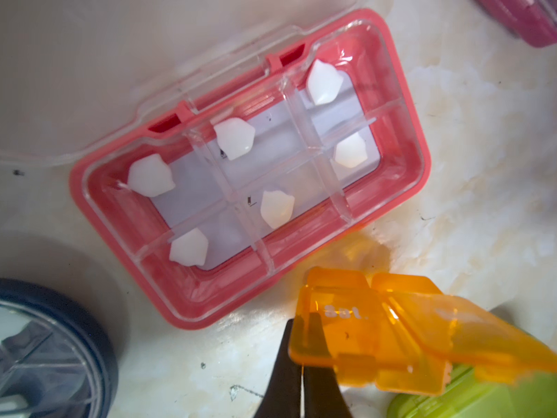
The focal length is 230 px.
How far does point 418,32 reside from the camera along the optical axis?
0.094m

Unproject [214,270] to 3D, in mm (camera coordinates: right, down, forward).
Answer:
(-25, 23, 97)

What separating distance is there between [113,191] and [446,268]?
0.505 feet

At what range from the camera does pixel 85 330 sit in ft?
0.283

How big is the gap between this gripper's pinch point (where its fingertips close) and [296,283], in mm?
21

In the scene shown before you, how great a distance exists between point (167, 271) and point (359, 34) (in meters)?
0.104

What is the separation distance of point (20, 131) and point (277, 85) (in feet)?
0.291

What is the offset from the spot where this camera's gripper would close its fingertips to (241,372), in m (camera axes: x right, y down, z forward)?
(-0.026, 0.026, 0.020)

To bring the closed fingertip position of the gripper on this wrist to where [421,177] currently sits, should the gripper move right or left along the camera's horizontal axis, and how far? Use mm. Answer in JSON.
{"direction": "right", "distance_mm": 50}

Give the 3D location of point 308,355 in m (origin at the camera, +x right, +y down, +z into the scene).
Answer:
(0.009, 0.039, 0.068)

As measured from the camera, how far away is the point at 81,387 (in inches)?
3.81

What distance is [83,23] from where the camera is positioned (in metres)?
0.082

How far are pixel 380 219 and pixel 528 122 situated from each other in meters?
0.092

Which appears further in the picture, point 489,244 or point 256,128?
point 489,244

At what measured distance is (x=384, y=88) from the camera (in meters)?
0.088

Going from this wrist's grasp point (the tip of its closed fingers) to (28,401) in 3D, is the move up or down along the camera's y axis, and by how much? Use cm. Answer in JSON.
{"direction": "down", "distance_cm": 1.8}

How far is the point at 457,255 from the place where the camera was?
11.9cm

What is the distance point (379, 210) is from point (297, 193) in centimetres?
3.4

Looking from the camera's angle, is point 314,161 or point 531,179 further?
point 531,179

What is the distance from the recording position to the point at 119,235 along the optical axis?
0.262ft

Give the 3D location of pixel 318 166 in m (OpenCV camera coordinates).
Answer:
(0.017, -0.017, 0.096)

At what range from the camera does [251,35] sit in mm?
88

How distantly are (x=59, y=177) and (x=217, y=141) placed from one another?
0.188ft

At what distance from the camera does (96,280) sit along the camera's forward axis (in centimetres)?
9.9

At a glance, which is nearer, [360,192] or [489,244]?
[360,192]
